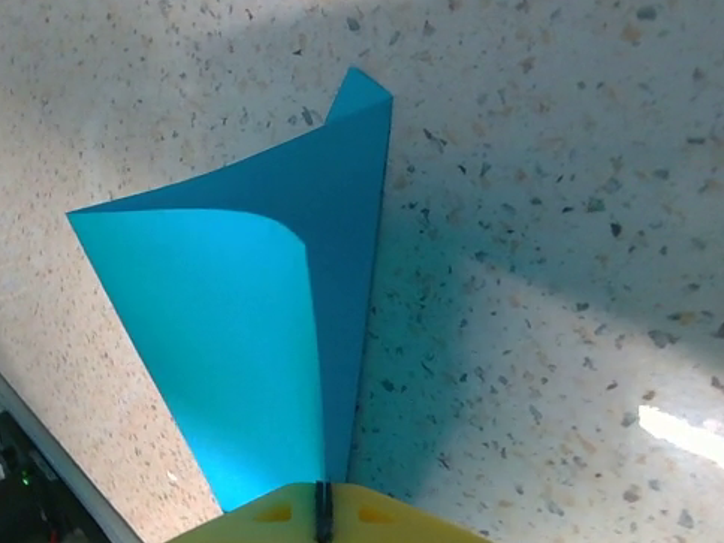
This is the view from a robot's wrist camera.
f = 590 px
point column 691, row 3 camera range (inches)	3.7
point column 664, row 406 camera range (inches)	4.4
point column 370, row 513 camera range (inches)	3.1
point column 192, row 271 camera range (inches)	4.7
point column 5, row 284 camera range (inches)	15.6
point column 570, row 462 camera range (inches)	5.0
